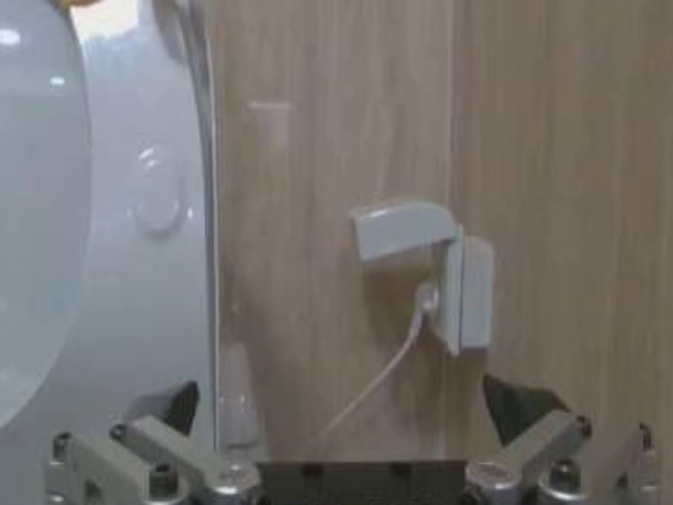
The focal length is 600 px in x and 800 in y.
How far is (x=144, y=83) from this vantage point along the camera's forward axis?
1.399ft

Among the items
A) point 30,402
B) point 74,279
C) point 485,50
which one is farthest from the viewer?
point 485,50

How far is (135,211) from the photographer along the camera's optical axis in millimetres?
403

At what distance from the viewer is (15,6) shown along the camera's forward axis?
0.475 meters

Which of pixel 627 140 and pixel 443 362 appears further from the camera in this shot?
pixel 443 362

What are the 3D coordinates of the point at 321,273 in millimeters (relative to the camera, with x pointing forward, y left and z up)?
(756, 18, -18)

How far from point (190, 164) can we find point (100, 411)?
0.456 ft

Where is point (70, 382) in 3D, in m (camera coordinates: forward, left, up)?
(0.390, 0.175, -0.064)

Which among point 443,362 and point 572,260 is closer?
point 572,260

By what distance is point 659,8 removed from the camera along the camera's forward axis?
414 mm

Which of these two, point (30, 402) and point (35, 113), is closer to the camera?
point (30, 402)

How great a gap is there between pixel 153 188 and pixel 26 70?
6.39 inches

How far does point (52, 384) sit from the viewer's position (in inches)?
15.32

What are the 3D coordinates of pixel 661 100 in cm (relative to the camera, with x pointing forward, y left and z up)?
(41.2, -22.5, 8.0)

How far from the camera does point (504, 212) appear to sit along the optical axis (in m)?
0.661

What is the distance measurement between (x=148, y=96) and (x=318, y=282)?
0.368 metres

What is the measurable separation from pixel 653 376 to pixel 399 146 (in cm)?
41.4

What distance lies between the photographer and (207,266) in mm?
406

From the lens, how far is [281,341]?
2.455ft

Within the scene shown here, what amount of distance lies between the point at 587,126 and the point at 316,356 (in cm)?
38.8

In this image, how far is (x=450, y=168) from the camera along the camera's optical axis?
781 millimetres

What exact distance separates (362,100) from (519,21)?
21.2 cm

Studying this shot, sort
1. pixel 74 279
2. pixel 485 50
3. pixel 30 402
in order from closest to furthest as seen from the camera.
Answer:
pixel 30 402, pixel 74 279, pixel 485 50
